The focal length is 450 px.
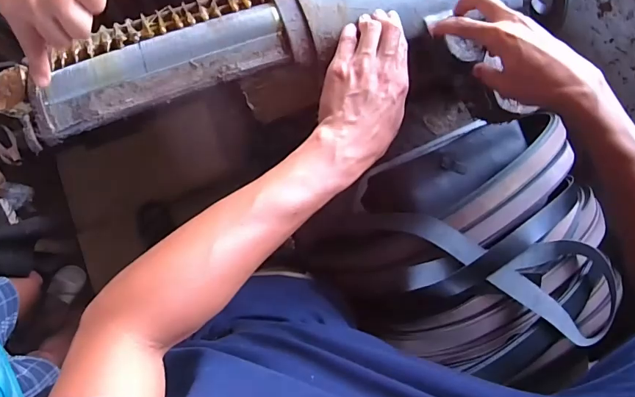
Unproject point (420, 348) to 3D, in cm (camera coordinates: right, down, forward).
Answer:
(16.1, 22.0, 63.7)

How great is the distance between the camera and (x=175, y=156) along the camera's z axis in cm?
128.3

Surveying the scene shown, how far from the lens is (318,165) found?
357 millimetres

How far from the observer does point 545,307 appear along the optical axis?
0.568m

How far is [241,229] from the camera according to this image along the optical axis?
1.076 feet

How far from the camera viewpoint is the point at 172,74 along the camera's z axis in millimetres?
398

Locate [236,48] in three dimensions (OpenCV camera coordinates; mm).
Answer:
(-74, -143, 410)

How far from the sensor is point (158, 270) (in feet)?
0.991

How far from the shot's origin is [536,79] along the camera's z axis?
348 mm

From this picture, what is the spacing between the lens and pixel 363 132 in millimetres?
373

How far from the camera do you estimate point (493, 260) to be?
58.3 cm
